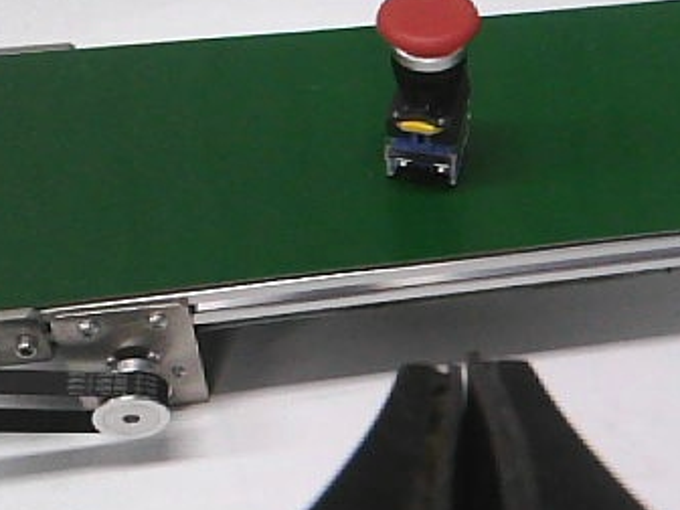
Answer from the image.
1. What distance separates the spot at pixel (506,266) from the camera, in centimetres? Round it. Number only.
38
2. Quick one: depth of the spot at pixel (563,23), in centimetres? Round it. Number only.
46
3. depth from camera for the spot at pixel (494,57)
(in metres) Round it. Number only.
0.45
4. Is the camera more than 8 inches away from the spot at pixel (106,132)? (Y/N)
Y
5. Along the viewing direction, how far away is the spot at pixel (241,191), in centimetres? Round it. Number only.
41
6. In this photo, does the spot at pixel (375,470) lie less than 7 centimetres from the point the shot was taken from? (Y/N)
N
